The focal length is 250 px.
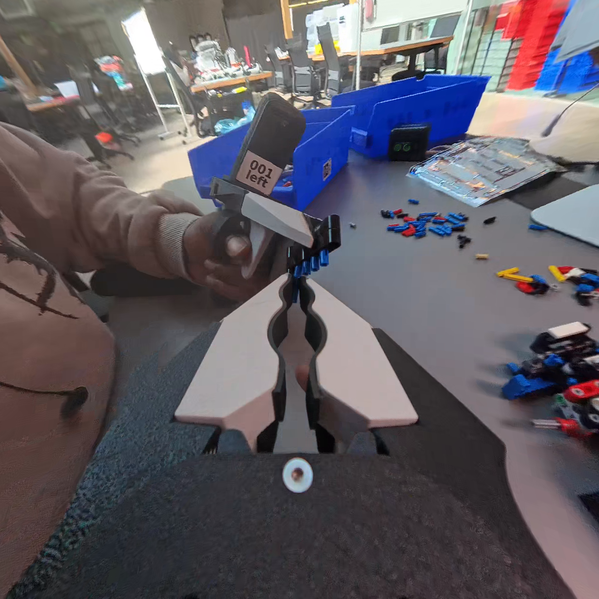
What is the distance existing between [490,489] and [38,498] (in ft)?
0.785

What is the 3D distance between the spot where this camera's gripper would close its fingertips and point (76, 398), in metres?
0.199

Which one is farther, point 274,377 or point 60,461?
point 60,461

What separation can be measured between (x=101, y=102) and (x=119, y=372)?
203.49 inches

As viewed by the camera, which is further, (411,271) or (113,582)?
(411,271)

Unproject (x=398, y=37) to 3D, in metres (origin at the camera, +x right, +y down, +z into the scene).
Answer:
(1.690, -4.454, 4.273)

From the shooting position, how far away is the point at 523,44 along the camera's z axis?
3.493 metres

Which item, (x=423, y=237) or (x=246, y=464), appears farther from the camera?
(x=423, y=237)

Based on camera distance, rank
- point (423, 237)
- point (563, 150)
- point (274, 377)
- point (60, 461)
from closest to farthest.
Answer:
point (274, 377)
point (60, 461)
point (423, 237)
point (563, 150)

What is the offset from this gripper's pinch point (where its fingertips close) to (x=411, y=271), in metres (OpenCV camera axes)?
(0.132, -0.019, 0.144)

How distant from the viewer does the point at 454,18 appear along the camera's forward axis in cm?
268.7

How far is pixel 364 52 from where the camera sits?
2.607 meters

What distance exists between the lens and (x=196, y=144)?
12.964 feet

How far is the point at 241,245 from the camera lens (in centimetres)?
17.9

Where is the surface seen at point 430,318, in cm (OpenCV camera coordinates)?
(12.8, 1.9, 24.5)

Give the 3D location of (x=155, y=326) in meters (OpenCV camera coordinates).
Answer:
(-0.165, 0.031, 0.289)

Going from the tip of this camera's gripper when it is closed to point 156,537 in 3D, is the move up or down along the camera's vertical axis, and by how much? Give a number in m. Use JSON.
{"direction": "down", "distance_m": 0.054}

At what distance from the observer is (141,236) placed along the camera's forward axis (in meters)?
0.287

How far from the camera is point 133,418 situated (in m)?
0.064

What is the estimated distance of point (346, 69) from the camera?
314.3 cm

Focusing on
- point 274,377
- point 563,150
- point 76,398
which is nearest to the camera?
point 274,377

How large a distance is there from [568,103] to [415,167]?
14.422ft

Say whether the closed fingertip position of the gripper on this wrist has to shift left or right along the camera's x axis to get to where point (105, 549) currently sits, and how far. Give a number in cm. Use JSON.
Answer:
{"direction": "left", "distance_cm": 3.1}

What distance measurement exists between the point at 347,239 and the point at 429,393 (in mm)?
312

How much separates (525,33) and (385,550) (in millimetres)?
5883

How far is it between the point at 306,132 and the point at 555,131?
3240 mm

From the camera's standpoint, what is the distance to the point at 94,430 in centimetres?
20.3
